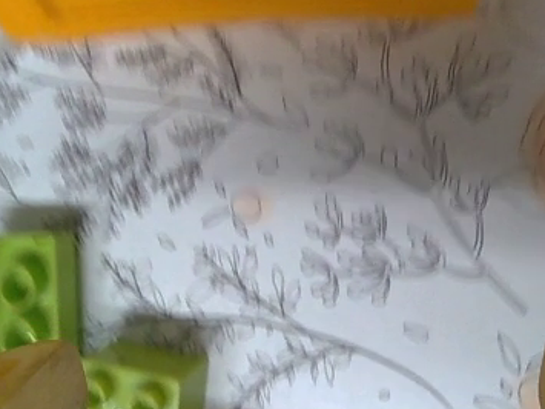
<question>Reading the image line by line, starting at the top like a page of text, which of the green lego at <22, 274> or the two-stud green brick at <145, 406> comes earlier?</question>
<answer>the green lego</answer>
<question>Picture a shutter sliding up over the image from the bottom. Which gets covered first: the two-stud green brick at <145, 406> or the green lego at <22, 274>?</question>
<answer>the two-stud green brick</answer>
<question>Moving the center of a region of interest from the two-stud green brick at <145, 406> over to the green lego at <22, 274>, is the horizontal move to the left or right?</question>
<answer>left</answer>
